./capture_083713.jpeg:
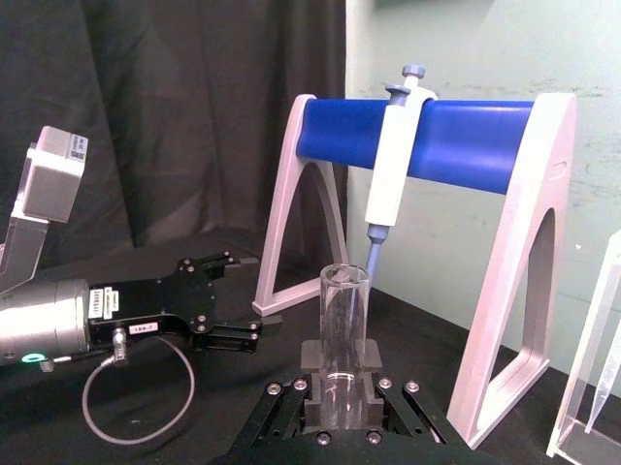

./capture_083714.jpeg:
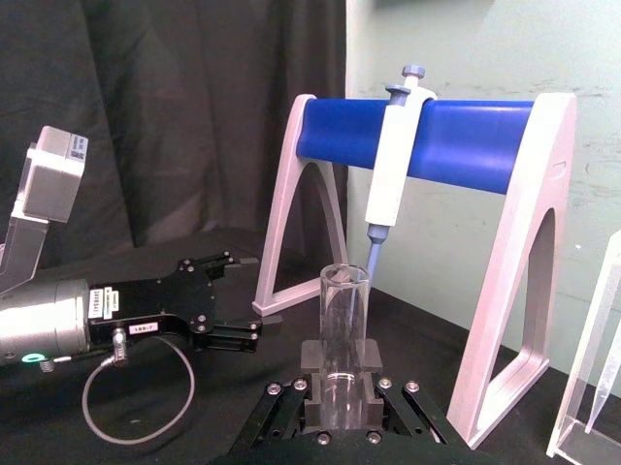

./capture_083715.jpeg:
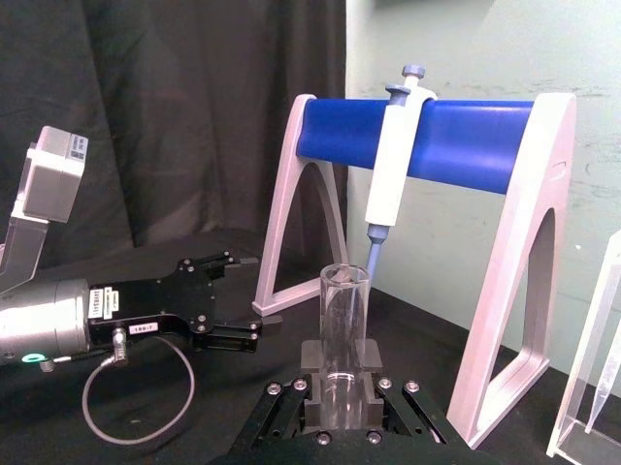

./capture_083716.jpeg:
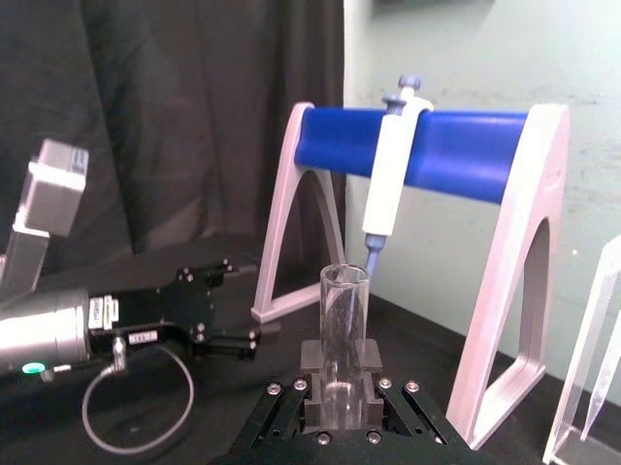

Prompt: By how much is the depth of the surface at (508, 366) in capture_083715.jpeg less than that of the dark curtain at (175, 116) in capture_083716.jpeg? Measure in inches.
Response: 12.1 inches.

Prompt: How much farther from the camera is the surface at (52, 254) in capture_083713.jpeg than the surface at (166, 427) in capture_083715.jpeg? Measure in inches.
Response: 13.2 inches.

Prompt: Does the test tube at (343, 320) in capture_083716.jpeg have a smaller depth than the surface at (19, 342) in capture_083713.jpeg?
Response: Yes.

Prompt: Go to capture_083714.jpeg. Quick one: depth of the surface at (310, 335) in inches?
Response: ~18.5 inches.

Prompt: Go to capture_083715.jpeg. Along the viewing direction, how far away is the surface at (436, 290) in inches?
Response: ~33.4 inches.

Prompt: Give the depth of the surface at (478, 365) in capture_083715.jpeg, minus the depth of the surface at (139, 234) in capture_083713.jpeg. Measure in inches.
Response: -17.1 inches.

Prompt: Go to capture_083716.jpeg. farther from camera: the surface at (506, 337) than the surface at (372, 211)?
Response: Yes.

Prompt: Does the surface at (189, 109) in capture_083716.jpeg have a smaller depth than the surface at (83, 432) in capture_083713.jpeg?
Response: No.

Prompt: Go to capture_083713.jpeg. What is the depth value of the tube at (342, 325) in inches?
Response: ~5.5 inches.

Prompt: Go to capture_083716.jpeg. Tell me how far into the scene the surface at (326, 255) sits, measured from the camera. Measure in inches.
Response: ~37.6 inches.

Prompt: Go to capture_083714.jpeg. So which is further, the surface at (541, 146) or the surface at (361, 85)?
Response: The surface at (361, 85).

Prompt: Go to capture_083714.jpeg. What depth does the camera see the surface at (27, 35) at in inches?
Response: ~20.7 inches.

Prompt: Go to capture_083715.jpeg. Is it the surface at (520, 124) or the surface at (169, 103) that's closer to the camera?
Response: The surface at (520, 124).

